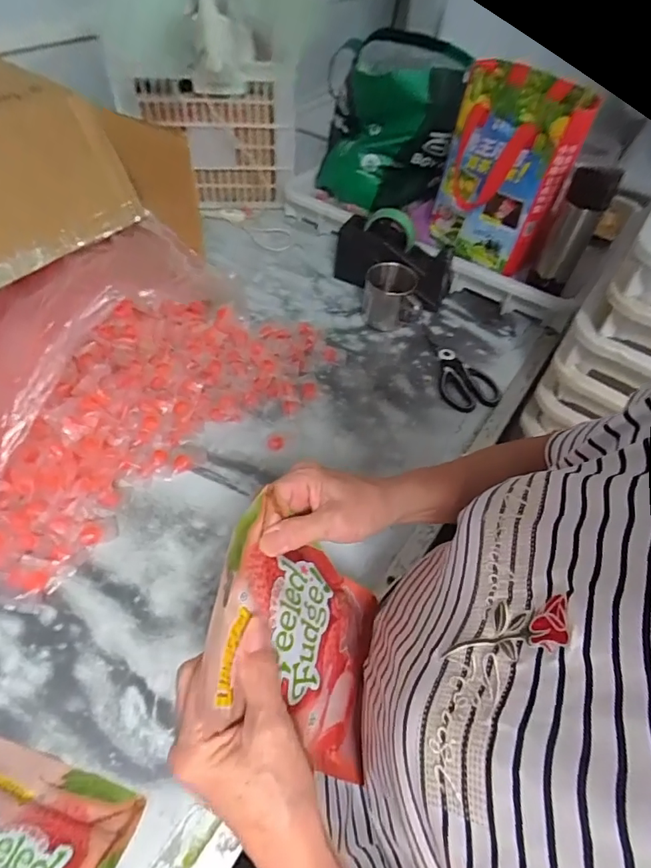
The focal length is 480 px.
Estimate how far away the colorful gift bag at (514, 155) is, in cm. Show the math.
Opposite edges: (543, 70), (467, 261)
Physical span ≈ 32.8 cm
Apparent span = √((543 − 467)² + (261 − 70)²) = 206 px
Distance from the camera = focal length × physical span ÷ apparent span = 480 × 32.8 ÷ 206 = 76.4 cm
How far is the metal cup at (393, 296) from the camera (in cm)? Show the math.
Opposite edges: (390, 262), (390, 331)
Physical span ≈ 11.6 cm
Apparent span = 331 − 262 = 69 px
Distance from the camera = focal length × physical span ÷ apparent span = 480 × 11.6 ÷ 69 = 80.7 cm
